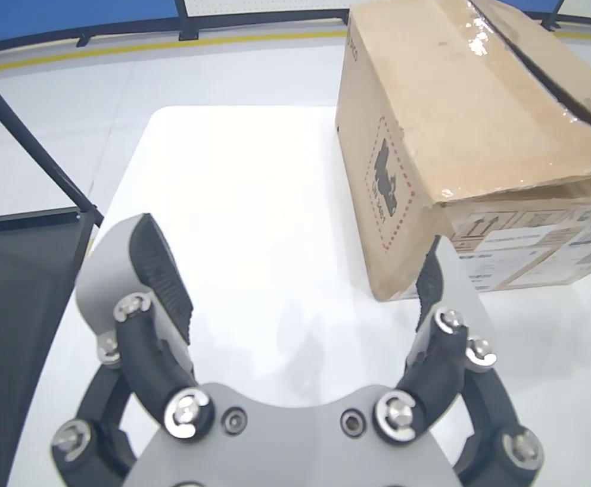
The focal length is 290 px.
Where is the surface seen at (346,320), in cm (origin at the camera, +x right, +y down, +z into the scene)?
(5.1, 7.7, 29.0)

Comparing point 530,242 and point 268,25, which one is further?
point 268,25

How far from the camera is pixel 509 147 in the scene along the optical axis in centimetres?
16.7

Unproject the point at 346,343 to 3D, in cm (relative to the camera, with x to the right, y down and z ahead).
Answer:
(4.9, 9.5, 27.9)

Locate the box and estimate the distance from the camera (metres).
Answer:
(476, 117), 0.186 metres

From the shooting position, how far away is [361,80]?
27.7 cm

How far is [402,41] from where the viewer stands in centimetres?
24.8

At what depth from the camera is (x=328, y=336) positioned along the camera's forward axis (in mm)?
282

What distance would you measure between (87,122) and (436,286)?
6.008ft

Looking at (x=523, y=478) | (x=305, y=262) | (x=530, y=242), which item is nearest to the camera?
(x=523, y=478)

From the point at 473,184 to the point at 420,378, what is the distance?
5.09 inches

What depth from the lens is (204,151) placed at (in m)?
0.410

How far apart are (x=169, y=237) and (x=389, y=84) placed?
281mm

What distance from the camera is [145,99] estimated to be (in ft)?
4.939

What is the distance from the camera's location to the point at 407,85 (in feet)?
0.705

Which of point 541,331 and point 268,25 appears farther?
point 268,25

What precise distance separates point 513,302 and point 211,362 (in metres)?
0.311

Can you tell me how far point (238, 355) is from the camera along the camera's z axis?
0.272m
